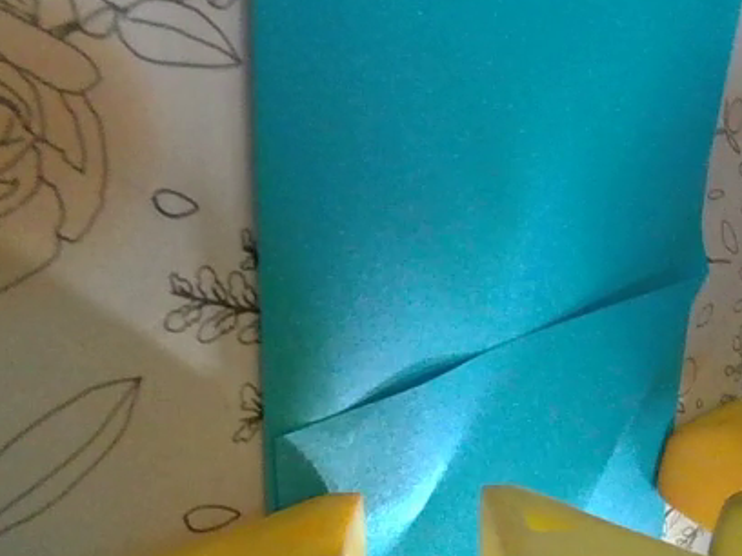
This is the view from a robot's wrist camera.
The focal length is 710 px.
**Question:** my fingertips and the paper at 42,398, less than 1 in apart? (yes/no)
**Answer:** No.

